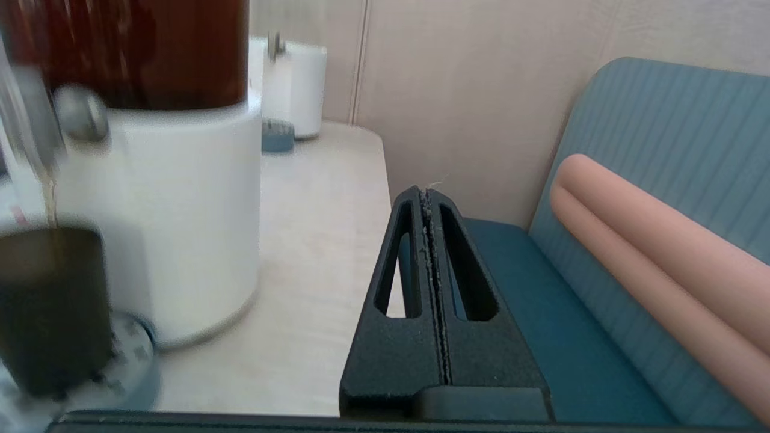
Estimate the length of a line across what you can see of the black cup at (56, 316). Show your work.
Real size ≈ 12.1 cm
Edge pixels: (56, 228), (56, 394)
Size in pixels = 394 − 228 = 166 px
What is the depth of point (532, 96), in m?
1.236
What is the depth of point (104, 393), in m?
0.288
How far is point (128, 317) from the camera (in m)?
0.353
